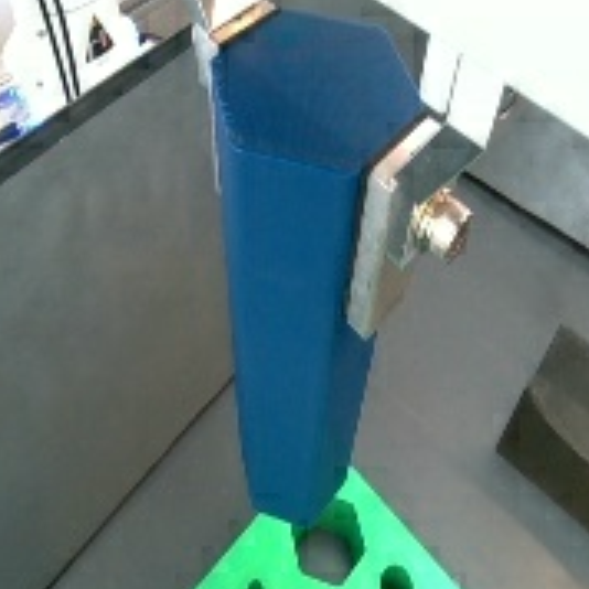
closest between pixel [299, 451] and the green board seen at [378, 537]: pixel [299, 451]
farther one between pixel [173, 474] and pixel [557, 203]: pixel [557, 203]
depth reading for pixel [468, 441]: 18.0 inches
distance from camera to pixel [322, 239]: 4.7 inches
